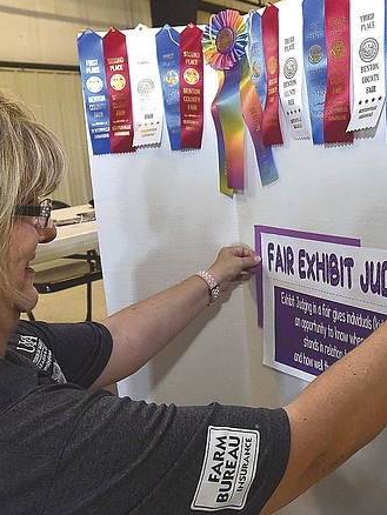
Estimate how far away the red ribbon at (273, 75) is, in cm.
100.3
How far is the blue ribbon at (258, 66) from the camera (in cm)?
102.9
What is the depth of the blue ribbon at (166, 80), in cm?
113.6
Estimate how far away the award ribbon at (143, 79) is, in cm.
115.6
